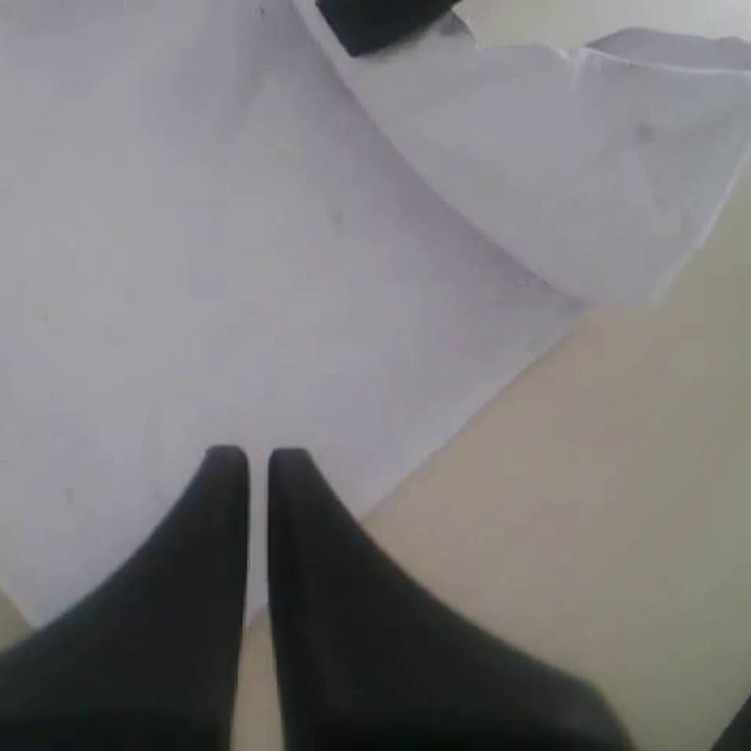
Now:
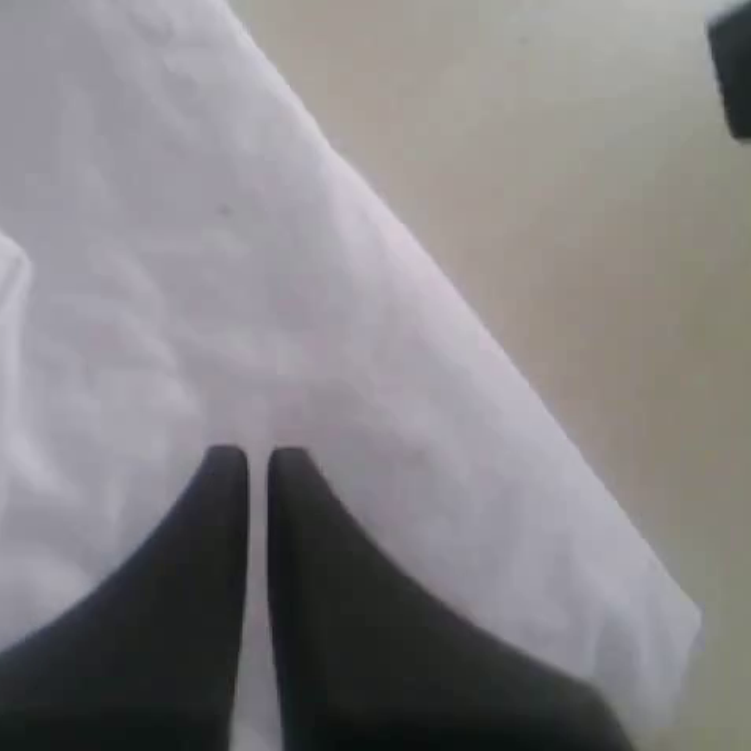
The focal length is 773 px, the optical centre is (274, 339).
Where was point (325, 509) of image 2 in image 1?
on the gripper
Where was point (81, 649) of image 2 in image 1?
on the gripper
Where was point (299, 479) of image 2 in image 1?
on the gripper
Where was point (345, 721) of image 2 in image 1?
on the gripper
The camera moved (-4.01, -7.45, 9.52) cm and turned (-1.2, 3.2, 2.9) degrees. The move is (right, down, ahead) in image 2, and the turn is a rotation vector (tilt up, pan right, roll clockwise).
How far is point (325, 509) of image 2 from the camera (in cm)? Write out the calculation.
Match in image 1: it moves with the camera, so can't triangulate
Estimated depth ≈ 9.3 cm
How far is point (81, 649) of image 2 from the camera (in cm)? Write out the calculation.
Match in image 1: it moves with the camera, so can't triangulate
Estimated depth ≈ 6.5 cm
